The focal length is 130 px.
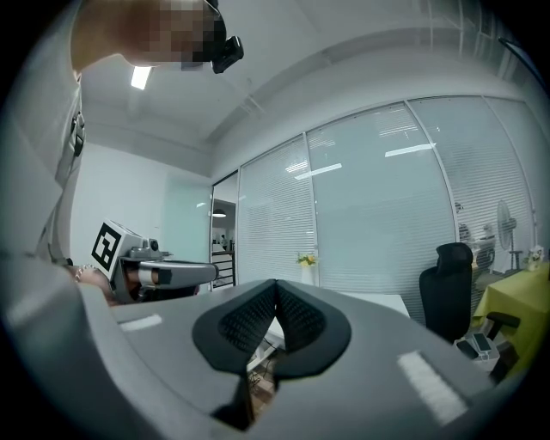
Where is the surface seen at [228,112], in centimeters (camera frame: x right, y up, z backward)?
(-86.3, 191.4, -188.1)

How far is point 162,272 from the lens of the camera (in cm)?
11.7

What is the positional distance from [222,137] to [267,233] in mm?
2654

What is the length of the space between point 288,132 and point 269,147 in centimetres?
31.0

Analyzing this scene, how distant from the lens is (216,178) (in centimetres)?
238.7

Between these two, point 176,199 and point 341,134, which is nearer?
point 341,134

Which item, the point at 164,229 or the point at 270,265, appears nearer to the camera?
the point at 270,265

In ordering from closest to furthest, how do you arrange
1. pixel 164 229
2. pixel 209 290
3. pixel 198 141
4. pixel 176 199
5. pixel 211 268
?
pixel 211 268 < pixel 164 229 < pixel 176 199 < pixel 209 290 < pixel 198 141

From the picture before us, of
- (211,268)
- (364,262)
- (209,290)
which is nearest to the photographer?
(211,268)

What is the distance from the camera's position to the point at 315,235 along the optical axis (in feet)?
3.58

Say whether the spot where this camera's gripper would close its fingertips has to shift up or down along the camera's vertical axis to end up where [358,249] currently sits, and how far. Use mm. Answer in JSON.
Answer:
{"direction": "down", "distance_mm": 186}

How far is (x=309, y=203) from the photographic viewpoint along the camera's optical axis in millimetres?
1177

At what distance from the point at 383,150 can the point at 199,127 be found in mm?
3145

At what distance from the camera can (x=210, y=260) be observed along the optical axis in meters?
2.25

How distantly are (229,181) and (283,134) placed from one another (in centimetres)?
135.3

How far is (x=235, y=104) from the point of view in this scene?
174.5 centimetres

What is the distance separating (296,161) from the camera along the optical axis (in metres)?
1.34

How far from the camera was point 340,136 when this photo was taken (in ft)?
3.49

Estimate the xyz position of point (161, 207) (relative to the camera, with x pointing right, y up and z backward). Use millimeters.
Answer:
(-1879, 174, -1733)

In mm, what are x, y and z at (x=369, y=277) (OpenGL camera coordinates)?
(684, -435, -787)

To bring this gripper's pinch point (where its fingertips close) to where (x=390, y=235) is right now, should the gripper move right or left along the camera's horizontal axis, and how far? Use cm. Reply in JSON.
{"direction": "right", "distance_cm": 82.0}

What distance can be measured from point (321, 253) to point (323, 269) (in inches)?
5.46

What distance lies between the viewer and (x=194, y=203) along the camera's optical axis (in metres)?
2.19

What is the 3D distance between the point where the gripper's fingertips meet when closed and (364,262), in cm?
101.9

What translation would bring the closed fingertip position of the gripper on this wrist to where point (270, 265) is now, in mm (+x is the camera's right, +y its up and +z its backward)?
(-54, -459, -1230)

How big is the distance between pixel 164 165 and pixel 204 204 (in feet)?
3.48

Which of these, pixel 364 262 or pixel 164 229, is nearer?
pixel 364 262
